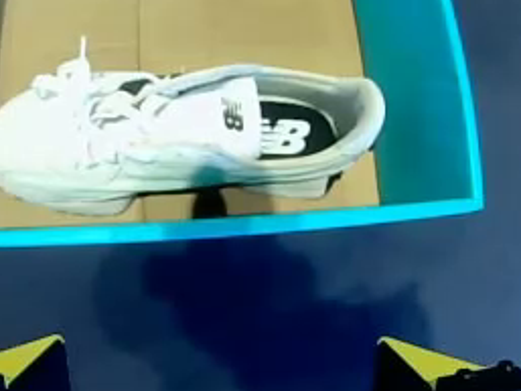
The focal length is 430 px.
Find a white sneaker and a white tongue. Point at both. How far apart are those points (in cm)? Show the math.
White sneaker: pixel (84, 142), depth ≈ 26.0 cm
White tongue: pixel (219, 118), depth ≈ 25.6 cm
Offset in the image plane ≈ 8.7 cm
Depth offset = 26.0 - 25.6 = 0.4 cm
Straight-line distance = √(offset in the image plane² + depth offset²) = √(8.7² + 0.4²) = 8.7 cm
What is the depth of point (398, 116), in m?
0.333
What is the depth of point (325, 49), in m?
0.379
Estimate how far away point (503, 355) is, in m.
0.388
